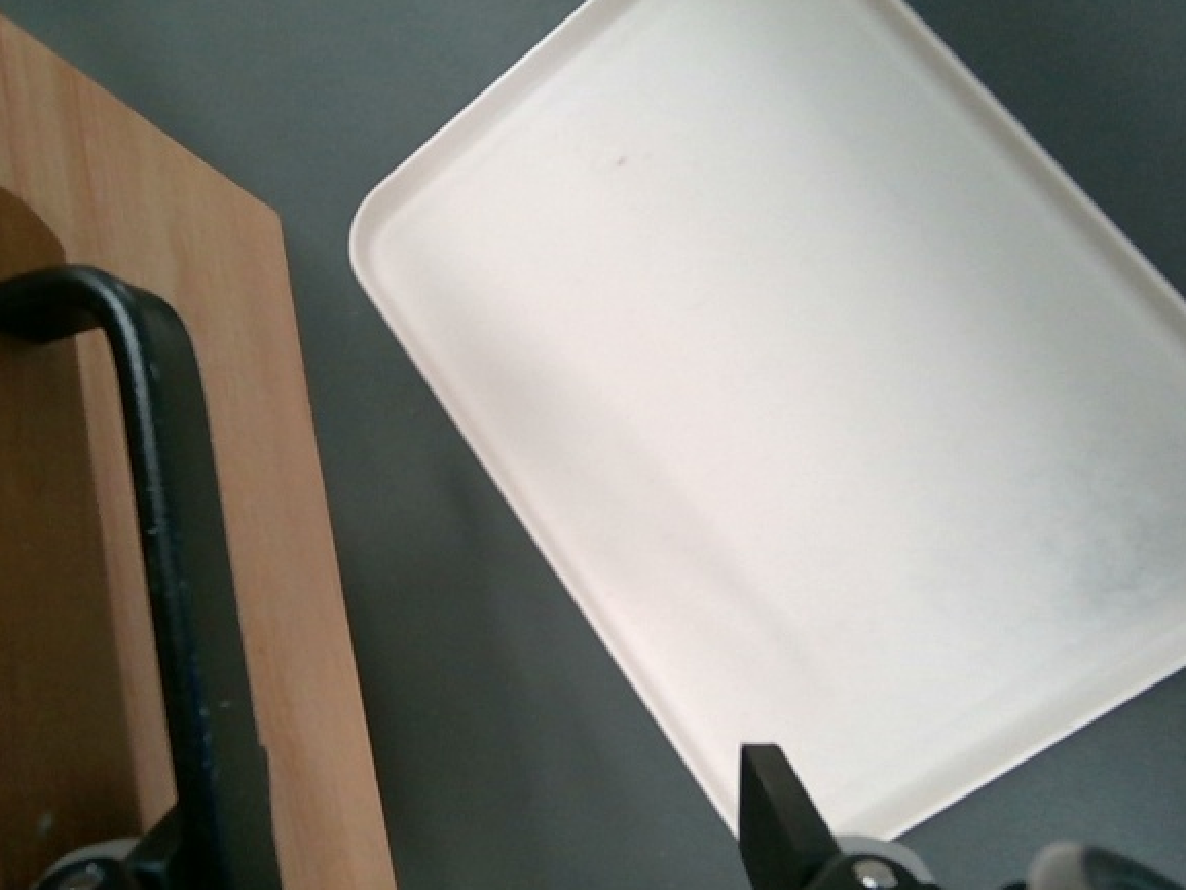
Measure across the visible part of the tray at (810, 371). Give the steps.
Physical size: about 27.4 cm
Edges: (548, 560), (1083, 199)
Apparent size = sqrt((1083 - 548)^2 + (560 - 199)^2) = 645 px
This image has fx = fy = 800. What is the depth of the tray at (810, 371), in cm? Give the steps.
Distance = focal length * physical size / apparent size = 800 * 27.4 / 645 = 34.0 cm
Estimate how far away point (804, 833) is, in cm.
10.7
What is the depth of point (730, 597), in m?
0.355
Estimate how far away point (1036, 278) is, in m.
0.327
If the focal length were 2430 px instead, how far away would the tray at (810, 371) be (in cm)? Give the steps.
Distance = focal length * physical size / apparent size = 2430 * 27.4 / 645 = 103.2 cm
